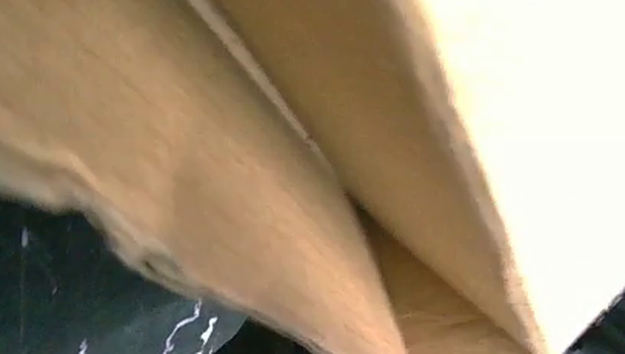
Between the surface at (387, 247) and the surface at (340, 96), which is at greater depth? The surface at (387, 247), by depth.
From this vantage point, how far off is the surface at (42, 5) in centimeters? About 8 centimeters.
Guess how far the surface at (117, 59) is from the lens. Answer in centimeters. I'd estimate 8 centimeters.
Depth estimate for the surface at (65, 267), please. Answer in centimeters. Somewhere near 12 centimeters.
Say the depth of the surface at (467, 287). Answer in centimeters. 12 centimeters or so.
Calculate the distance from the surface at (467, 287) to the surface at (42, 5). Answer in centimeters. ~8 centimeters
Looking at this photo, what's the depth of the surface at (521, 240) in centimeters? I'd estimate 10 centimeters.
